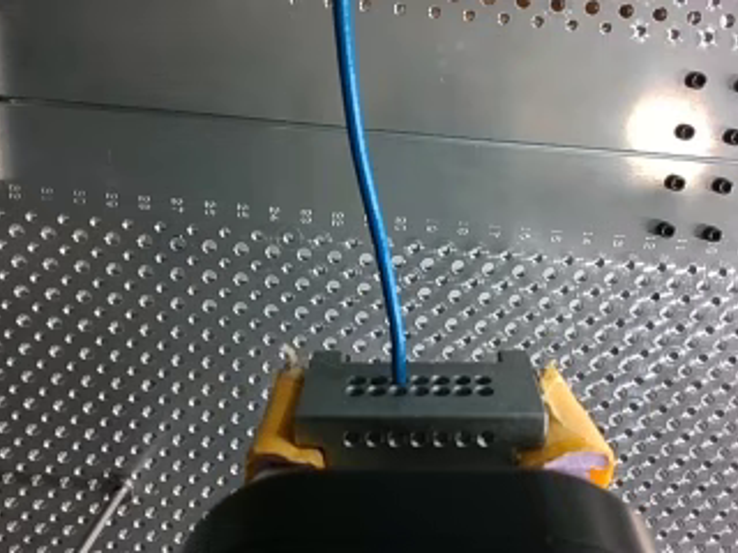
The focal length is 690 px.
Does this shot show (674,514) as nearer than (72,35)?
No

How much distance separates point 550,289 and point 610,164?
0.283ft

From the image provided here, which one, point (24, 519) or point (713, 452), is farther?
point (24, 519)

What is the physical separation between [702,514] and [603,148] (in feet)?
0.915

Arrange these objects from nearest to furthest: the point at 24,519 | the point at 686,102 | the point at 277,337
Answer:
the point at 686,102 < the point at 277,337 < the point at 24,519

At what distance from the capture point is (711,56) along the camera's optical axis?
0.403 m

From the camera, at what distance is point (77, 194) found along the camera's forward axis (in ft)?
1.458

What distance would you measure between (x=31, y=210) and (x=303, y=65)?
19.3 centimetres

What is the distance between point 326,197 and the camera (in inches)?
17.22

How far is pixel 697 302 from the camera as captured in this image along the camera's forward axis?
0.445 metres

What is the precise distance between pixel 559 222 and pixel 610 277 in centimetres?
5.2

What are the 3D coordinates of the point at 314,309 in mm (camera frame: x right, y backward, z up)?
(-36, -458, -22)

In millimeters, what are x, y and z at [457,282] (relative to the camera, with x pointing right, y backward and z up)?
(58, -449, -4)

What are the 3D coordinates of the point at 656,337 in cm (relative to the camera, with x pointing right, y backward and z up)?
(19.1, -45.3, -4.1)

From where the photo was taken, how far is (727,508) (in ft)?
1.597

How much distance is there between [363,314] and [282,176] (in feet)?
0.338

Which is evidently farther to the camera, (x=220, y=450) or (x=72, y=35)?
(x=220, y=450)

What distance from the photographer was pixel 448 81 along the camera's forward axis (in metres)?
0.414

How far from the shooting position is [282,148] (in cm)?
43.0

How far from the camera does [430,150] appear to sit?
42.6 cm

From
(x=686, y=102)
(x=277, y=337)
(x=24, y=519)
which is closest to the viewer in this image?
(x=686, y=102)

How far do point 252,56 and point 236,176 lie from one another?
71mm

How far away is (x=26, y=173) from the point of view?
1.451 feet
